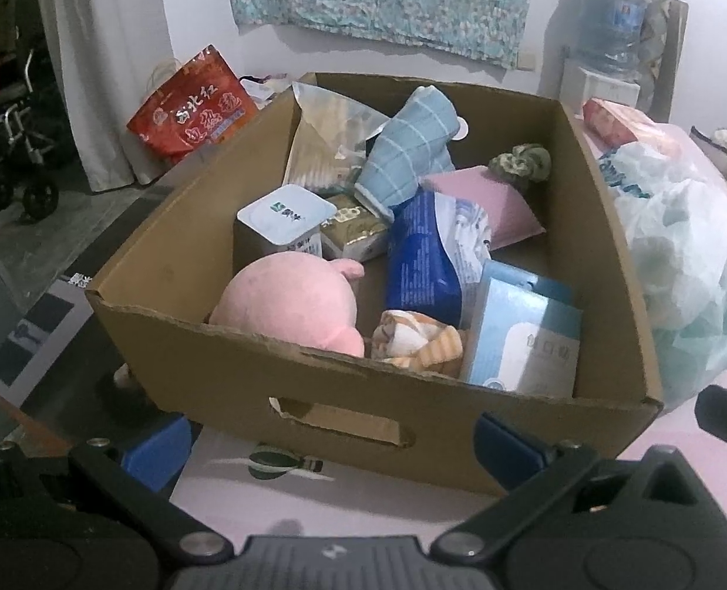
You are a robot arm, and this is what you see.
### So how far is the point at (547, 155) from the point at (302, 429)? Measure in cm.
The segment joining the point at (547, 155) and the point at (302, 429) has a length of 34.7 cm.

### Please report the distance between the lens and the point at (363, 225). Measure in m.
Relative to the camera, the point at (363, 225) sits at a depth of 0.364 m.

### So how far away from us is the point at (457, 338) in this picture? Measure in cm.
In this image, the depth of the point at (457, 338) is roughly 25.3 cm.

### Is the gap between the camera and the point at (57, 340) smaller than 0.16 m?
no

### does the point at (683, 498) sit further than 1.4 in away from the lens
yes

